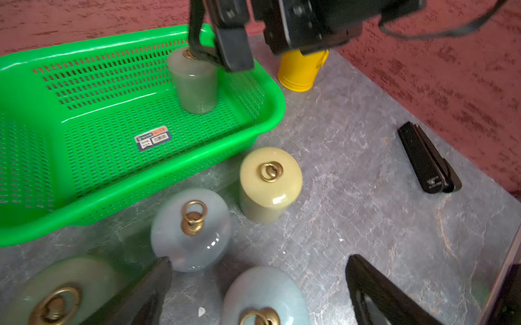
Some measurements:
Tell me if the green basket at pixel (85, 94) is further right than the fingers.
no
Am I, at my fingertips, closer than 60 centimeters to the yellow pencil bucket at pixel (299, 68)?
yes
For the gripper to line up with the green basket, what vertical move in the end effector's frame is needed? Use cm. Just the number. Positive means down.
-4.2
